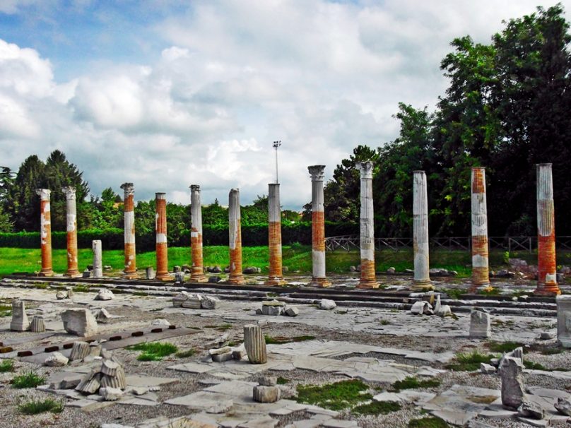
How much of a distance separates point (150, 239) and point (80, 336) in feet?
120

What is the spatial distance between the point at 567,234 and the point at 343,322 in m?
19.8

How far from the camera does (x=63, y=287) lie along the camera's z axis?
28.5m

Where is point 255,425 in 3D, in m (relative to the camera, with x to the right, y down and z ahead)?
(-0.36, 2.54, 6.75)

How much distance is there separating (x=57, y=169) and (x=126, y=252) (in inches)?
1978

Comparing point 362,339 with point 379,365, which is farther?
point 362,339

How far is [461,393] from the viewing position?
7996mm

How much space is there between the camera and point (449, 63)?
3266 centimetres

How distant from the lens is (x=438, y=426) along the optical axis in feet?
21.6

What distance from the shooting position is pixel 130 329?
14.7 m

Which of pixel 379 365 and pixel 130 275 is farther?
pixel 130 275

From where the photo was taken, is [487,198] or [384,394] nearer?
[384,394]

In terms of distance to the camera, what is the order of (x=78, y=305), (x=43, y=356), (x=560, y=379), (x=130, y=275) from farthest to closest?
(x=130, y=275), (x=78, y=305), (x=43, y=356), (x=560, y=379)

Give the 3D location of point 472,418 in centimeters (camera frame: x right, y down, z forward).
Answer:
(228, 250, 686)

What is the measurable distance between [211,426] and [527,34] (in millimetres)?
30473

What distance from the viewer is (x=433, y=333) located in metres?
13.3

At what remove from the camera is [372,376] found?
9.09m

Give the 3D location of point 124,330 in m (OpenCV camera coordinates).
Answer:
(-4.09, 2.98, 14.30)

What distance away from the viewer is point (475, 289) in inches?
766

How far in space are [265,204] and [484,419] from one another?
5424 cm

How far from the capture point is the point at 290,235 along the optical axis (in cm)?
4534

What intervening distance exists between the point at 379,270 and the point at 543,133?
36.4ft

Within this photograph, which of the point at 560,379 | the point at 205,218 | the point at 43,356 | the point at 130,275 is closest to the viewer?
the point at 560,379
